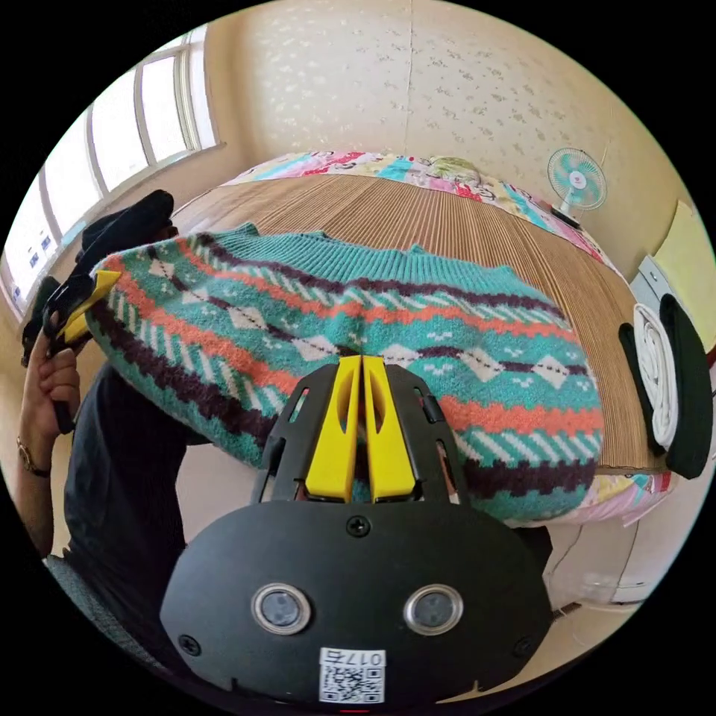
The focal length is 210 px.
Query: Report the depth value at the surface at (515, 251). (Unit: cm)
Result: 37.1 centimetres
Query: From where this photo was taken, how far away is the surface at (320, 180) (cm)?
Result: 59.1 centimetres
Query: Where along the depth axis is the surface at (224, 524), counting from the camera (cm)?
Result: 4.0 centimetres
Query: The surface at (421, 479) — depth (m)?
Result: 0.061 metres
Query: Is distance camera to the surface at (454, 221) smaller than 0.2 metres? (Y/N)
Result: N
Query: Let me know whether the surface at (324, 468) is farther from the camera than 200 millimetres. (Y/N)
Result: N
